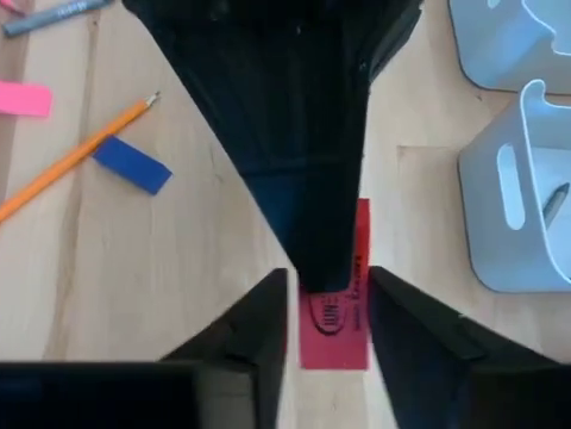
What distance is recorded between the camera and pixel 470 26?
32.5cm

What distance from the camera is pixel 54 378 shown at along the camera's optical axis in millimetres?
35

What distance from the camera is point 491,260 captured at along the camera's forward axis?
0.878 ft

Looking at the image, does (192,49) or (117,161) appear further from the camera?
(117,161)

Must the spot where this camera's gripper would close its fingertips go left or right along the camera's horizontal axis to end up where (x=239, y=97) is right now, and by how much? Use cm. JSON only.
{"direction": "left", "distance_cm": 2.1}

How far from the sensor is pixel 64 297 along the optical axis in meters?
0.242

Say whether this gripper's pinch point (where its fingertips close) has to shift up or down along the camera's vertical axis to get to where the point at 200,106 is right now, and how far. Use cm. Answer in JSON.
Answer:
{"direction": "up", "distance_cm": 4.2}

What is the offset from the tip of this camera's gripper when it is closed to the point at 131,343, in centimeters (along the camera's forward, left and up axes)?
(13.2, 10.8, -6.2)

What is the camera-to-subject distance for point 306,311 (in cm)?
10.3

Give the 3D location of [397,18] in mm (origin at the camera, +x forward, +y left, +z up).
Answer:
(72, -21, 37)

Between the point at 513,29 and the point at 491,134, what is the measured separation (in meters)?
0.082

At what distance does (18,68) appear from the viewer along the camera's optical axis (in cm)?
27.9

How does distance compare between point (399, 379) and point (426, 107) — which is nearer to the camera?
point (399, 379)

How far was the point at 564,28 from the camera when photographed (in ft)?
1.230

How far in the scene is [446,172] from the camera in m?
0.312

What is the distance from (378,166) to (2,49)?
0.965 feet

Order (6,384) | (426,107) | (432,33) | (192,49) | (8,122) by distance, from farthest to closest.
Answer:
(432,33), (426,107), (8,122), (192,49), (6,384)

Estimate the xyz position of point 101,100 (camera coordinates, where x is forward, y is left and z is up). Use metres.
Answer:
(0.282, 0.135, 0.083)

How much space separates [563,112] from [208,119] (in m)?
0.306

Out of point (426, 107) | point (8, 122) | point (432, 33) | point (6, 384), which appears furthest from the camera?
point (432, 33)

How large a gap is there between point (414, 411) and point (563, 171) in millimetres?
341

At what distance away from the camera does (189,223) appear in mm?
268

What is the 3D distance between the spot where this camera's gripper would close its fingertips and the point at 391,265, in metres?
0.187

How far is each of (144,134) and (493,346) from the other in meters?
0.270

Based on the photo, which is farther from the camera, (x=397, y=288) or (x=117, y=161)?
(x=117, y=161)

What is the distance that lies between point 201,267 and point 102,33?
0.652ft

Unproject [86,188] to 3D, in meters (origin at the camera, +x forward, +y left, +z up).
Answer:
(0.263, 0.136, 0.017)
